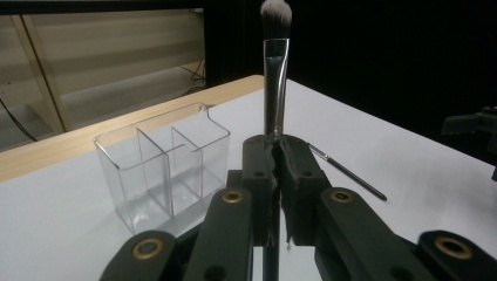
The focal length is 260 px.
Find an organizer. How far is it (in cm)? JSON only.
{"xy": [163, 155], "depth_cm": 23.0}
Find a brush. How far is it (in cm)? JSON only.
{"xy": [277, 63], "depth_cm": 10.0}
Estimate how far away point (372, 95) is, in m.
1.03
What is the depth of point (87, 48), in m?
1.28
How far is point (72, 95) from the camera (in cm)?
154.4
